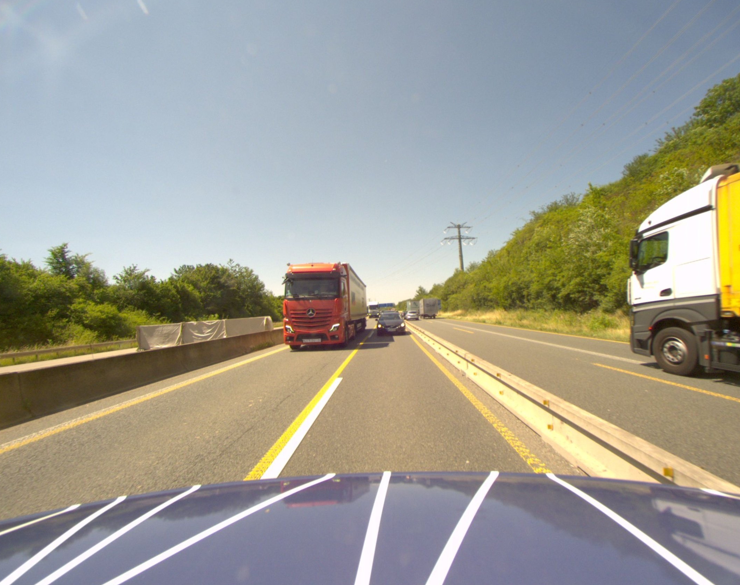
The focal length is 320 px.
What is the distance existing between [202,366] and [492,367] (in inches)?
350

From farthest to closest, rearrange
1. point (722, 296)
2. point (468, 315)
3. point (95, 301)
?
point (468, 315), point (95, 301), point (722, 296)

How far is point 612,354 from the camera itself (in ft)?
31.4

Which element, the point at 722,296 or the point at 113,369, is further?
the point at 113,369

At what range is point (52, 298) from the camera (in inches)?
1228

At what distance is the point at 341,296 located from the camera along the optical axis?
43.8 feet

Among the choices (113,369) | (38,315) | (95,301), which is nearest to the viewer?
(113,369)

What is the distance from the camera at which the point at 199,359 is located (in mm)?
10364

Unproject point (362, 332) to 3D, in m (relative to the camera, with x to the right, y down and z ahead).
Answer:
(-0.50, 3.16, 24.82)

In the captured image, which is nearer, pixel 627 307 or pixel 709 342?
pixel 709 342

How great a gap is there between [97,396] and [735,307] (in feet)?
39.2

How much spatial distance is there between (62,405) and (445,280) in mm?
65034

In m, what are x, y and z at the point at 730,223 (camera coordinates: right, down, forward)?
(6.08, -1.16, 5.09)

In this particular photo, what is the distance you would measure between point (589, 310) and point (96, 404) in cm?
2402

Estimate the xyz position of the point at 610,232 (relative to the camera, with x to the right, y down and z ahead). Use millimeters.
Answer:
(14964, -3716, 19143)

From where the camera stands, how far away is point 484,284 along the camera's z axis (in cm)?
3976

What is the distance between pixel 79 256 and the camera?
36.5 m

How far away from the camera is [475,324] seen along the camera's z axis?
1129 inches

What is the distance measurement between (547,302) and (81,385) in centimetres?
2698

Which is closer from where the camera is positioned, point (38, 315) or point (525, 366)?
point (525, 366)

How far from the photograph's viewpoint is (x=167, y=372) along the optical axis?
29.0 feet

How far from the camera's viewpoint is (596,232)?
19.4 m

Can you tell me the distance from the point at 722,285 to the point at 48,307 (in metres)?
43.1
